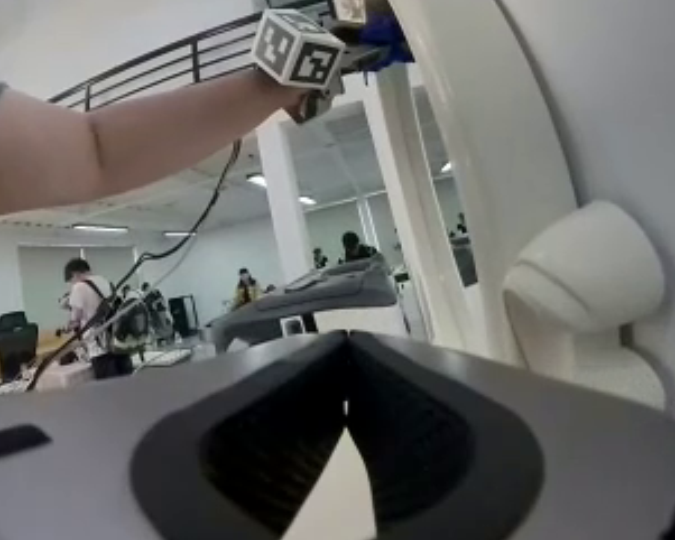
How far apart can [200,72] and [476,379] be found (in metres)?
3.76

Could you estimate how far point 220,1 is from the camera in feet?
9.05

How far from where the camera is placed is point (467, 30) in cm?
14.1

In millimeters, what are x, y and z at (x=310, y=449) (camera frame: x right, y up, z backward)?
(-8, -53, -100)

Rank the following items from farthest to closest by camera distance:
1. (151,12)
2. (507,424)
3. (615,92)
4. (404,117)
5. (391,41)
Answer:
(151,12)
(404,117)
(391,41)
(615,92)
(507,424)

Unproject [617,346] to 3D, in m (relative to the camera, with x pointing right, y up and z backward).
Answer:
(0.133, -0.045, -0.142)

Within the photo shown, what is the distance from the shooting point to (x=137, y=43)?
2.93 m

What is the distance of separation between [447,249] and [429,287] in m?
0.08

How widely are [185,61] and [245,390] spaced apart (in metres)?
3.90

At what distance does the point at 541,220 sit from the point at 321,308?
1009mm

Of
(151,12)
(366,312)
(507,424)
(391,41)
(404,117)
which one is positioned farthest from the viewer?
(151,12)

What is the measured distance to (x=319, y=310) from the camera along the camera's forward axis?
1.13 m

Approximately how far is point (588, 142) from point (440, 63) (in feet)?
0.27

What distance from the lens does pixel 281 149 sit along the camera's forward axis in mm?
2782

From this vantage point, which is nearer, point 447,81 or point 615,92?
point 615,92

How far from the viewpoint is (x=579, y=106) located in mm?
117

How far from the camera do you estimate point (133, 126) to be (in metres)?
0.34

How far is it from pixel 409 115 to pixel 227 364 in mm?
584

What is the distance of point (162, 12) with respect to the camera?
2812 mm

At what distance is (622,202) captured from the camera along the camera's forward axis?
0.12m

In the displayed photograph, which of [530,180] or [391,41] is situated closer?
[530,180]

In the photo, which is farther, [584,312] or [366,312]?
[366,312]

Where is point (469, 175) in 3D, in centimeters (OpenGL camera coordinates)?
(6.5, 4.4, -15.5)
